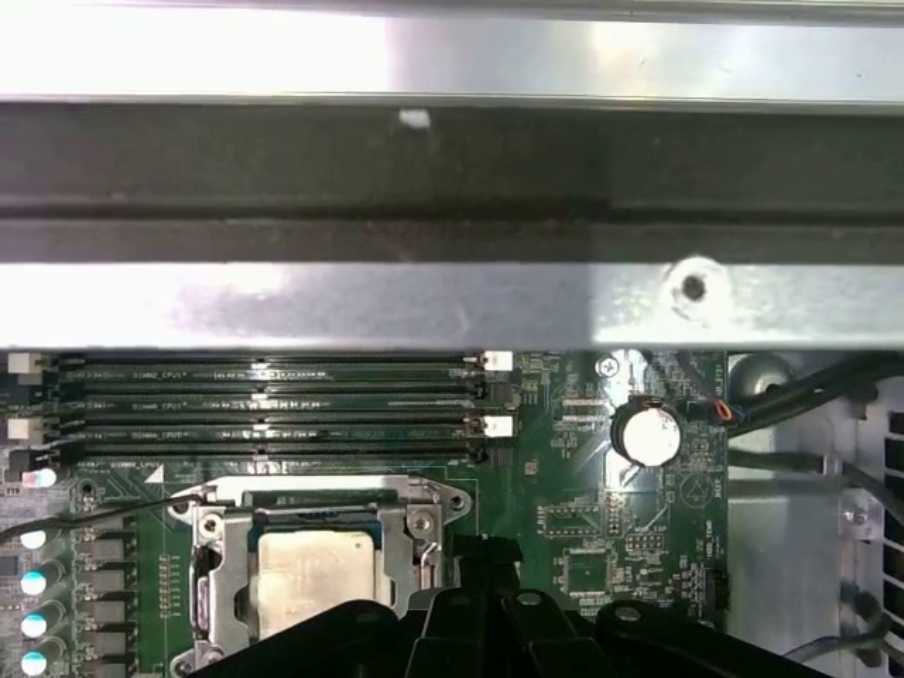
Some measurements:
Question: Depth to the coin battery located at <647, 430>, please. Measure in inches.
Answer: Close to 7.5in.

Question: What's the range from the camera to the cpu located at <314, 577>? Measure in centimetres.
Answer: Approximately 18.5cm.

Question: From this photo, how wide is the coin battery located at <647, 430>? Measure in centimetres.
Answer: 2.4cm

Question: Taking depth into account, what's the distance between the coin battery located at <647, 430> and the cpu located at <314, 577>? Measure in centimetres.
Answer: Roughly 12.2cm in a straight line.

